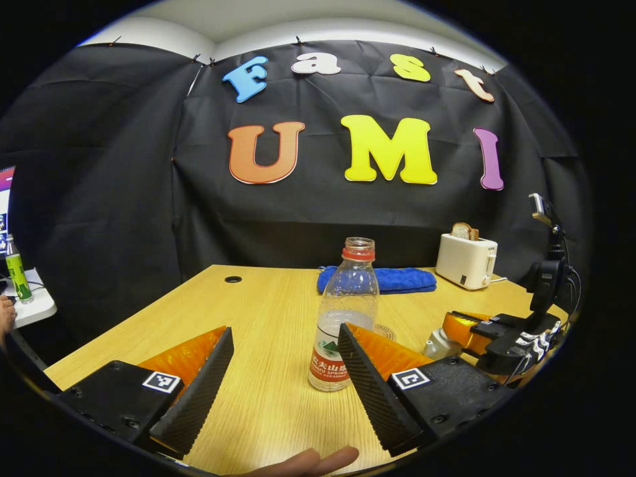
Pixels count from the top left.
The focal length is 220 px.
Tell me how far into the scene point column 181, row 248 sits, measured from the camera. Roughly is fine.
68 cm
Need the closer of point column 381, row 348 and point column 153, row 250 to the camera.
point column 381, row 348
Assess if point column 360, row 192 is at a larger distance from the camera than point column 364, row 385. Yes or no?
yes
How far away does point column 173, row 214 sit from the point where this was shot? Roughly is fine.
65 cm
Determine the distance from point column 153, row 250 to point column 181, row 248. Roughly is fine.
12 cm
